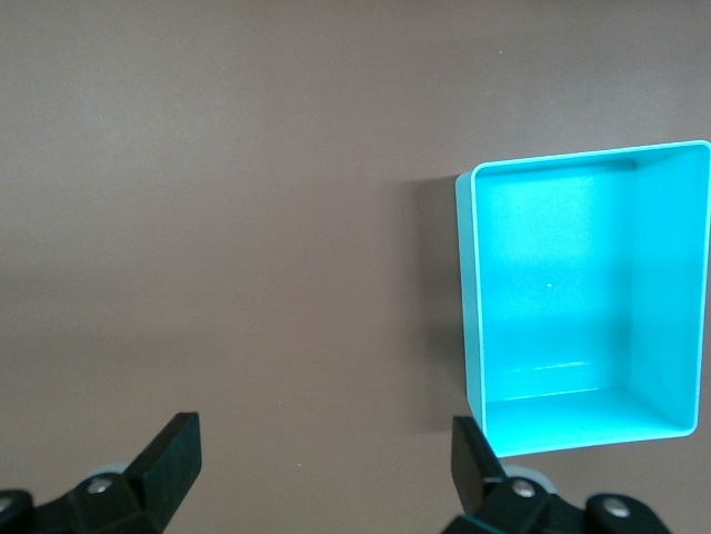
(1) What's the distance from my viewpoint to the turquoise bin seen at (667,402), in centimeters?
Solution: The depth is 48.8 cm.
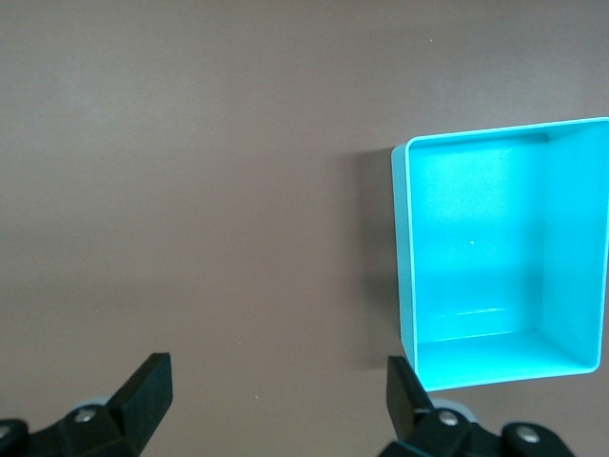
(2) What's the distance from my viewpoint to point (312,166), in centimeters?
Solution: The depth is 50.7 cm.
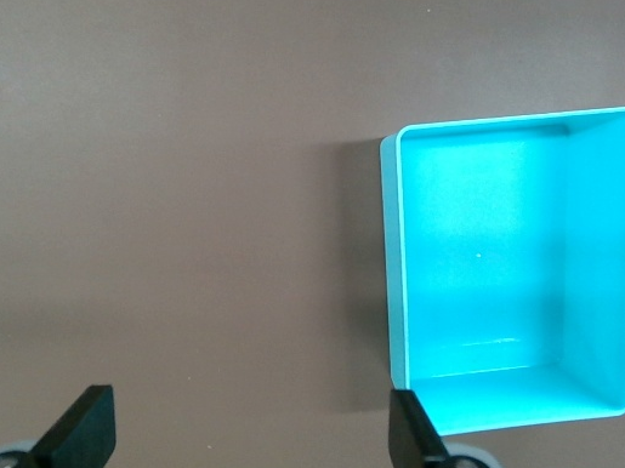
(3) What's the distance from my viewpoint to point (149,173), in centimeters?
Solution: The depth is 51.2 cm.
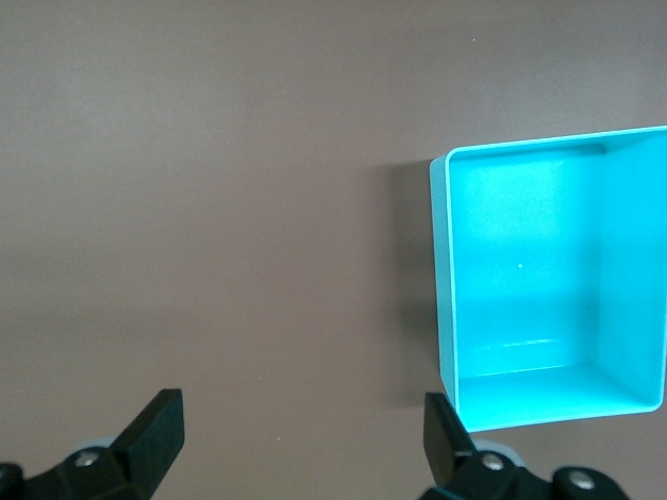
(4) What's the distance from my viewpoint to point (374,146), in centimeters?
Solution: The depth is 50.0 cm.
